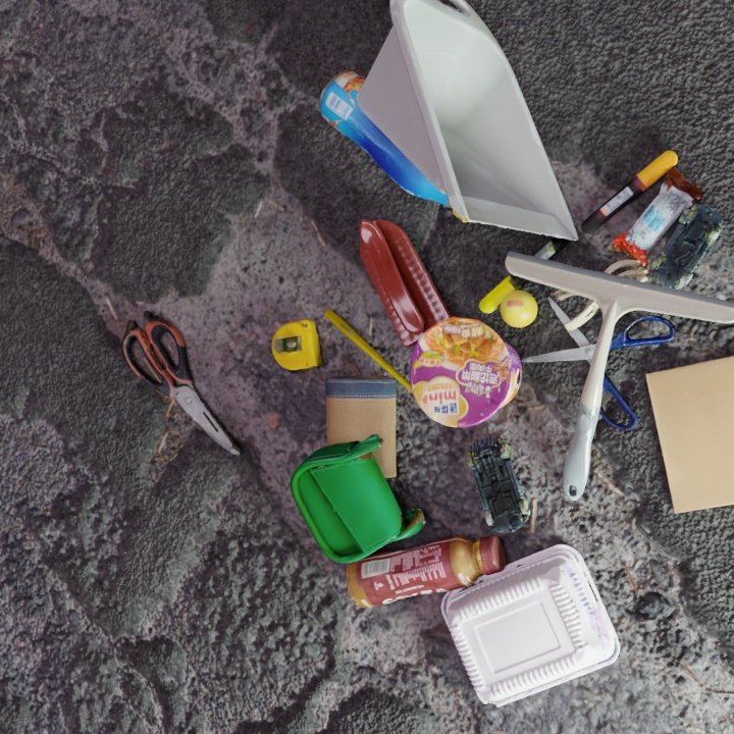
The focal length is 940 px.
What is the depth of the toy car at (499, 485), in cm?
101.8
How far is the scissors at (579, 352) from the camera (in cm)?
99.3
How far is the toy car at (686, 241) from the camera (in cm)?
95.8
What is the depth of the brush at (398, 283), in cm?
103.5
